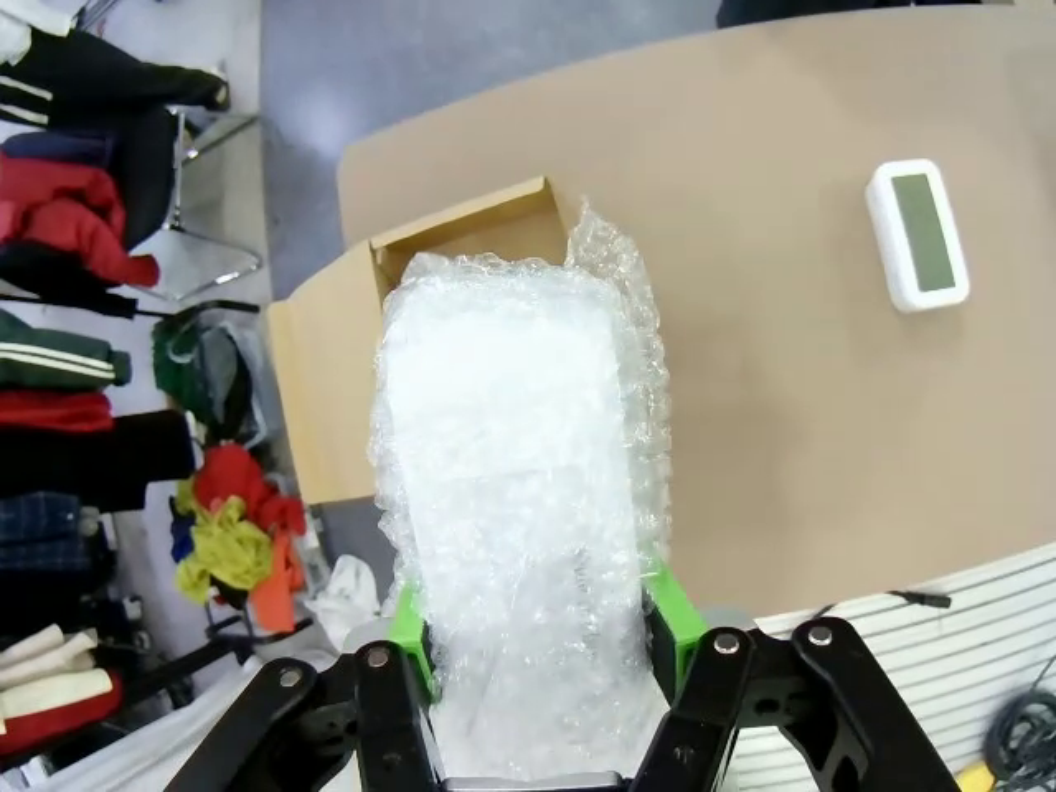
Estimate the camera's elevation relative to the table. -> 57.4cm.
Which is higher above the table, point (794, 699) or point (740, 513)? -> Point (794, 699).
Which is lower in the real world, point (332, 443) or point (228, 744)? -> Point (332, 443).
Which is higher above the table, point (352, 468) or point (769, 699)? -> Point (769, 699).
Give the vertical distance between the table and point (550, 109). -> 0.0cm.
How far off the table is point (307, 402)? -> 4.1cm.
